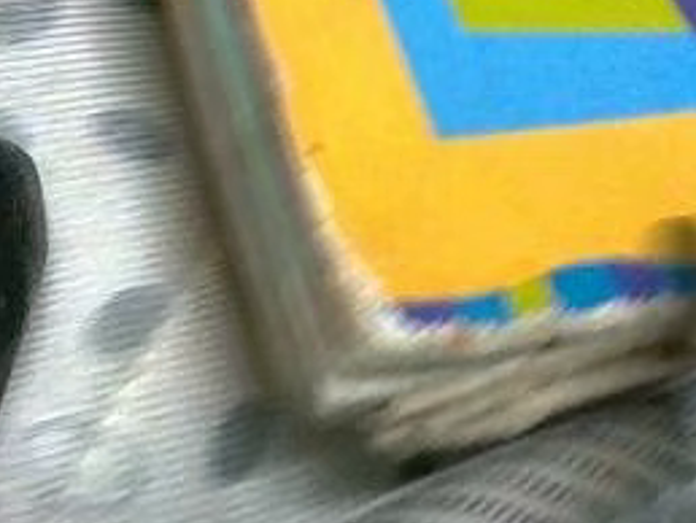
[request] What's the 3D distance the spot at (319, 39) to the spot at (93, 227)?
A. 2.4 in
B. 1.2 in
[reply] B.
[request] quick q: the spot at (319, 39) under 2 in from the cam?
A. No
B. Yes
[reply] A.
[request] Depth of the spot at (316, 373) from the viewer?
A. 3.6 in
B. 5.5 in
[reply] A.
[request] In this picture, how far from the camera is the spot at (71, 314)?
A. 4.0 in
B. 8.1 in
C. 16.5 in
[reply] A.
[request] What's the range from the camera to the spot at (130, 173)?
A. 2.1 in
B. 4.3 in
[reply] B.
